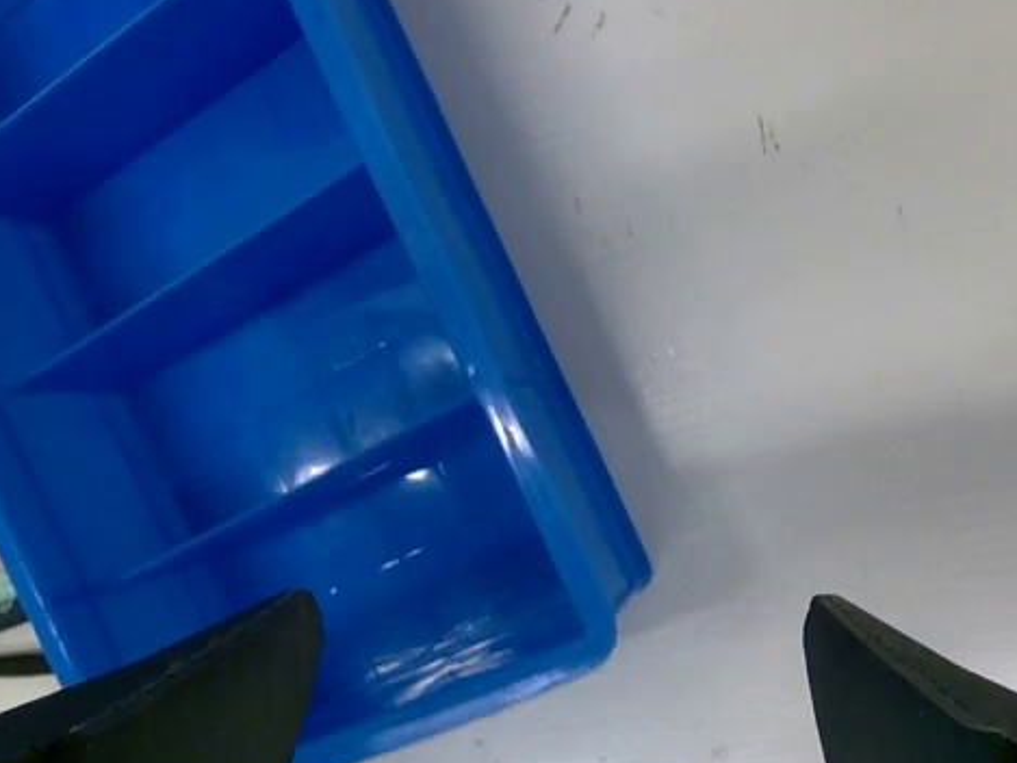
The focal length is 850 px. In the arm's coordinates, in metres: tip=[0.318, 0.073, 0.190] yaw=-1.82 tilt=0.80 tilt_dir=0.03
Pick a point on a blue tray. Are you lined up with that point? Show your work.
Blue tray: at (204, 302)
Going straight down, the gripper lands at: (709, 503)
Gap right in the image ≈ -0.181 m
Gap up in the image ≈ 0.075 m
Image right, in the arm's axes = (cos(yaw), sin(yaw)) = (cos(-1.82), sin(-1.82)) = (-0.247, -0.969)
Image up, in the arm's axes = (-sin(yaw), cos(yaw)) = (0.969, -0.247)
Move = gap right × image right + gap up × image up = -0.181 × (-0.247, -0.969) + 0.075 × (0.969, -0.247) = (0.117, 0.157) m
Target = tip + move = (0.318, 0.073) + (0.117, 0.157) = (0.435, 0.230) m
Distance to move = √(0.117² + 0.157²) = 0.196 m
Lined up (within 0.02 m)? 0.196 ≥ 0.02, so no
